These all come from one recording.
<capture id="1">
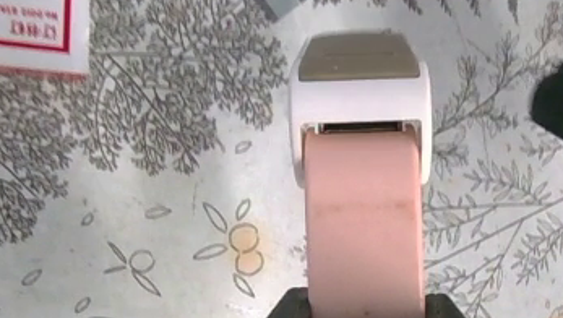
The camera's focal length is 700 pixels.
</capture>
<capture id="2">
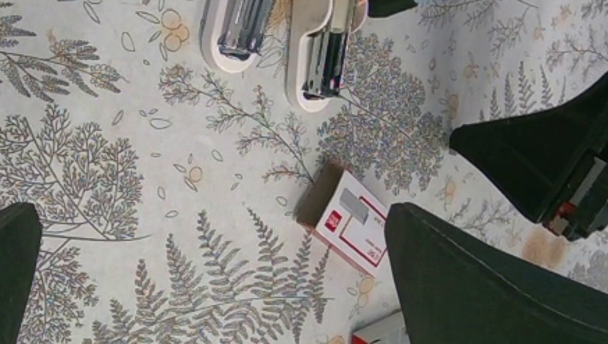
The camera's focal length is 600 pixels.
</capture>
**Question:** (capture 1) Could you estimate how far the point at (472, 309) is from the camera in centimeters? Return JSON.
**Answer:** {"value_cm": 25.2}

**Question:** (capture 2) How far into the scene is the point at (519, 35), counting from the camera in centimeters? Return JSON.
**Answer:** {"value_cm": 44.8}

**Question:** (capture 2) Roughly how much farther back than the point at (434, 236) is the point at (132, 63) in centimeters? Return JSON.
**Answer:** {"value_cm": 11.8}

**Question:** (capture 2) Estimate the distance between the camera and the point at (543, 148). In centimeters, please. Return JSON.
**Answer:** {"value_cm": 35.4}

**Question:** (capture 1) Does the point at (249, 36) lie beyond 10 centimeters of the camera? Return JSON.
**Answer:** {"value": true}

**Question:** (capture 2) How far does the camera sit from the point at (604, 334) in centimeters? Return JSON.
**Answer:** {"value_cm": 7.3}

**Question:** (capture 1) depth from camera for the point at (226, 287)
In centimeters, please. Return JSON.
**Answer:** {"value_cm": 22.0}

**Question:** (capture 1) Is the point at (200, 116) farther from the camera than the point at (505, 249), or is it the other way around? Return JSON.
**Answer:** {"value": "point at (505, 249)"}

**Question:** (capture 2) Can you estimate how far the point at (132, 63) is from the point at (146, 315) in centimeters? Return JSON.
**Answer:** {"value_cm": 11.7}

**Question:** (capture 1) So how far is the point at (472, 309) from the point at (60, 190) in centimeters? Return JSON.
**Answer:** {"value_cm": 14.8}

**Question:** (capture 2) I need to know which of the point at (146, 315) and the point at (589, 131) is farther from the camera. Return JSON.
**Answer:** {"value": "point at (589, 131)"}

